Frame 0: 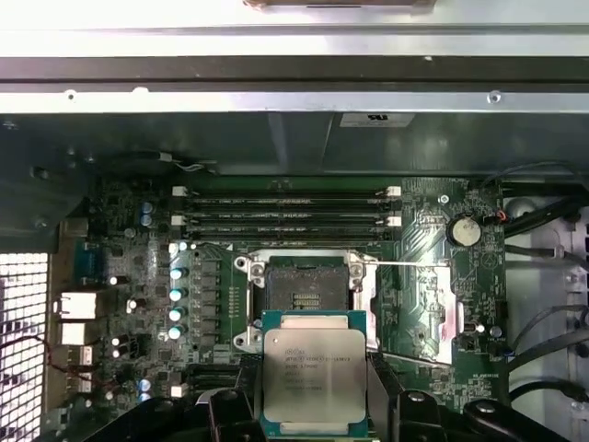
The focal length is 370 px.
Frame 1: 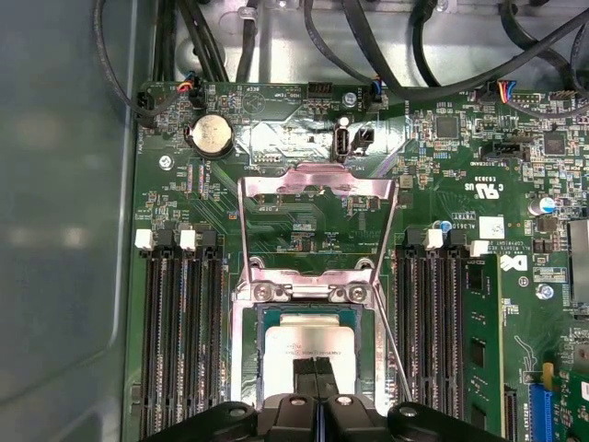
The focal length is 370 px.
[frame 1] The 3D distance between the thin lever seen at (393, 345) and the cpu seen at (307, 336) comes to 4.3 cm.
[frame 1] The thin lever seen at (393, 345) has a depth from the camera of 17.9 cm.
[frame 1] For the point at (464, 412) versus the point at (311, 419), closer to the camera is the point at (311, 419).
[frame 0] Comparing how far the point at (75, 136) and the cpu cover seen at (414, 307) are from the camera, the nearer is the point at (75, 136).
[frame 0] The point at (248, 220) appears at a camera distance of 26.3 cm.
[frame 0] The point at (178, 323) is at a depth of 26.0 cm.
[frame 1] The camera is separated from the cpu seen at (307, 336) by 17.3 cm.
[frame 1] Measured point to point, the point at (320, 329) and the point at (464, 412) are 8.0 cm apart.
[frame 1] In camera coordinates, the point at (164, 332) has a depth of 17.8 cm.
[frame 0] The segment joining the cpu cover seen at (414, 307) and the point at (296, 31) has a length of 20.6 cm.
